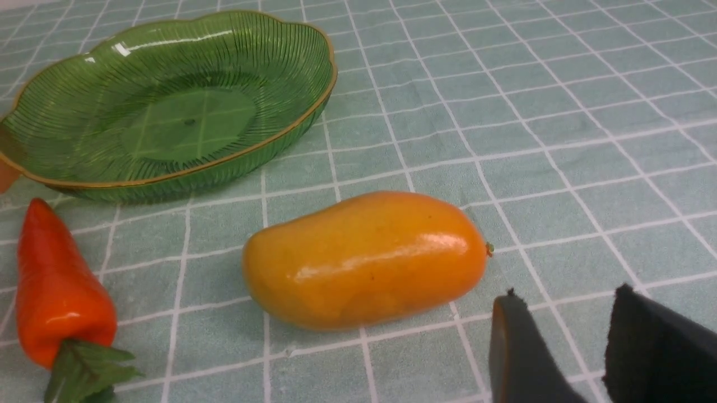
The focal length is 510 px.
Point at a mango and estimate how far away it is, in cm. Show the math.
Location: (359, 265)
Endpoints: (252, 296), (476, 227)
Apparent size = sqrt((476 - 252)**2 + (296 - 227)**2) = 234 px
Physical size ~ 11.1 cm
Distance from the camera = focal length * physical size / apparent size = 510 * 11.1 / 234 = 24.2 cm
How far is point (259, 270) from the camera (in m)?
0.234
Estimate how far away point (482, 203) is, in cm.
31.2
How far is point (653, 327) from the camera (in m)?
0.098
